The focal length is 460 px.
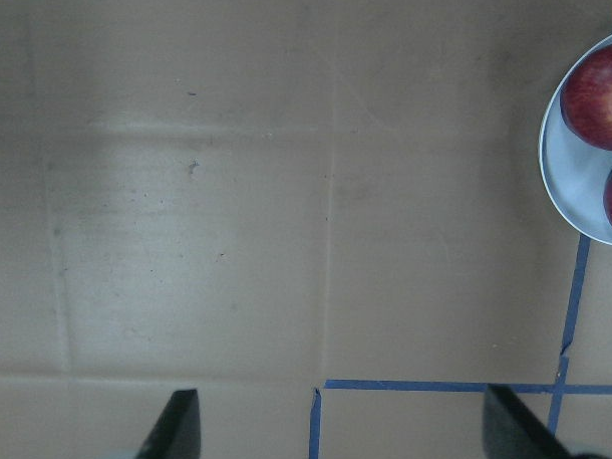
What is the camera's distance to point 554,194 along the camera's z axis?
1.301 feet

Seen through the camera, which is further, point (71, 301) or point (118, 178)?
point (71, 301)

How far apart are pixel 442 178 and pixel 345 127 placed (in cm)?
9.7

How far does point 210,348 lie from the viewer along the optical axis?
1.462 ft

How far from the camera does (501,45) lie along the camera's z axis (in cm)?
38.1

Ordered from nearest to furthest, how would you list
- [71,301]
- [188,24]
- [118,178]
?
[188,24] → [118,178] → [71,301]

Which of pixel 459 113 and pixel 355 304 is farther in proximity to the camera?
pixel 355 304

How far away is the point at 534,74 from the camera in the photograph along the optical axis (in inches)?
15.20

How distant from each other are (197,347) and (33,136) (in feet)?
0.781

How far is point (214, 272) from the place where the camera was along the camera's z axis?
0.428 m

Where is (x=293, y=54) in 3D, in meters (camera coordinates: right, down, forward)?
(-0.010, -0.145, 0.385)

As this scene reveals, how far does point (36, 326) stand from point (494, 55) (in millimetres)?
480

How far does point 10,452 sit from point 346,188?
436 mm

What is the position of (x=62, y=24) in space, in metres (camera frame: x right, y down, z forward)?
(-0.200, -0.169, 0.380)

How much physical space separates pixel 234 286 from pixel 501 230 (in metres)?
0.249

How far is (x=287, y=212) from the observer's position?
0.415 meters

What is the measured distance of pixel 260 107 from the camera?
395 millimetres

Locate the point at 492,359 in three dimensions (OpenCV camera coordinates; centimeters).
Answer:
(17.9, 12.5, 44.6)

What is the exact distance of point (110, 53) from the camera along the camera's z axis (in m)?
0.385

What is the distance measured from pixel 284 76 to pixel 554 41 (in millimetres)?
225

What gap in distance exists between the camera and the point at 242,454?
0.473 metres

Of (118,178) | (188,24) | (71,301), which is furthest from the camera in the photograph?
(71,301)

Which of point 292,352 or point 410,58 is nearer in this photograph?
point 410,58
